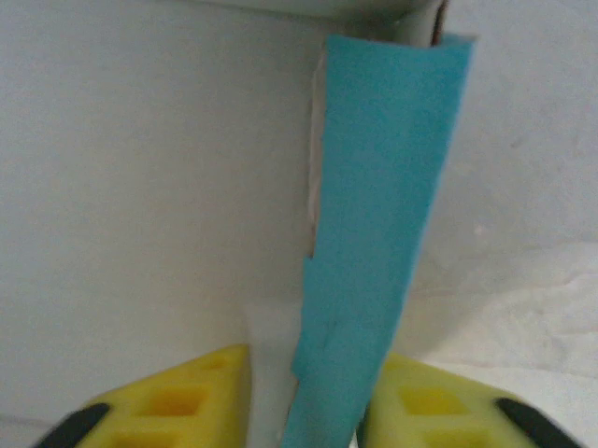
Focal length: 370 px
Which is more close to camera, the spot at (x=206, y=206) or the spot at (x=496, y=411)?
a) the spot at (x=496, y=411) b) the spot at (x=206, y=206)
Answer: a) the spot at (x=496, y=411)
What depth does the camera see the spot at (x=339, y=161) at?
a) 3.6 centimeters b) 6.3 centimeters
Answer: b) 6.3 centimeters
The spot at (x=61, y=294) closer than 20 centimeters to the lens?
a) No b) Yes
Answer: b) Yes
